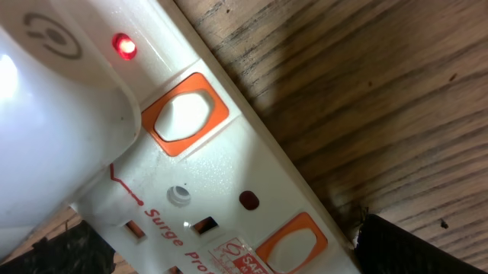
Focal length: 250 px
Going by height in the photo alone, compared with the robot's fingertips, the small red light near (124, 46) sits higher.
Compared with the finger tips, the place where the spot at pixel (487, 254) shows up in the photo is lower.
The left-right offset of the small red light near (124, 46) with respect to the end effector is 1.2 inches to the left.
